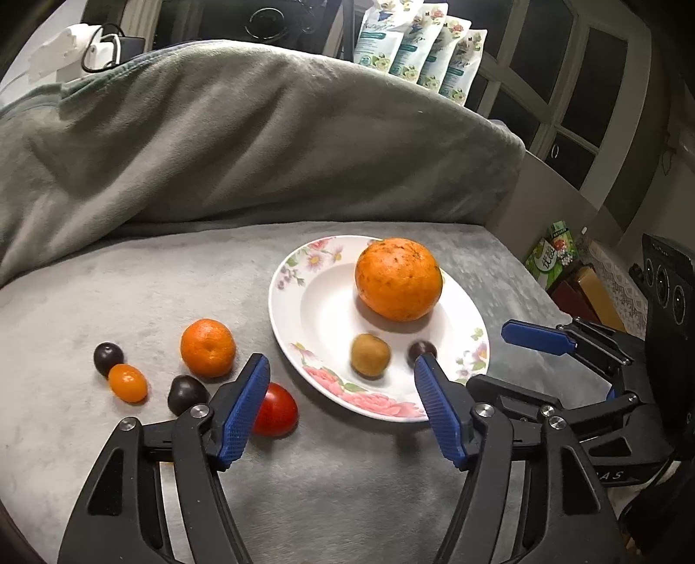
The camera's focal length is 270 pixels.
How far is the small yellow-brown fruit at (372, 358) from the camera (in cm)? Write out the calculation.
Real size ~ 2.8 cm
Opposite edges: (350, 348), (388, 365)
Size in pixels = sqrt((388 - 350)**2 + (365 - 348)**2) = 42 px
Distance from the camera = focal length * real size / size in pixels = 270 * 2.8 / 42 = 18.0 cm
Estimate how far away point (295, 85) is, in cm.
18.9
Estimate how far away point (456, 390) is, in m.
0.087
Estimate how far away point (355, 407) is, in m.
0.132
